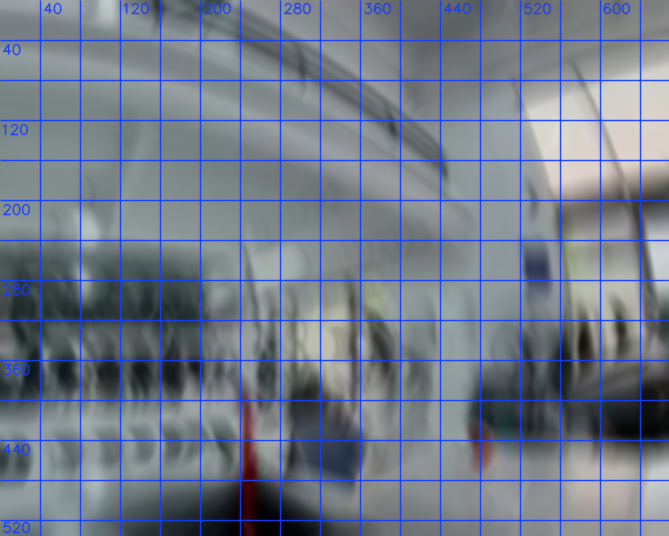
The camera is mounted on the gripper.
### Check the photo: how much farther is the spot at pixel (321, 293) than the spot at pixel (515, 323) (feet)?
6.9 ft

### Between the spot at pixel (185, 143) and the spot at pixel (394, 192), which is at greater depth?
the spot at pixel (394, 192)

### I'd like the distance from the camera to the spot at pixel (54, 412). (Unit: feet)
3.2 ft

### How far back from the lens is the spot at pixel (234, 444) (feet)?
5.9 ft

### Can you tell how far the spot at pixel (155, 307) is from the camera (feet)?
4.1 ft

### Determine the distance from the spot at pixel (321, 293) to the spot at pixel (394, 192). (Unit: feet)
10.5 ft

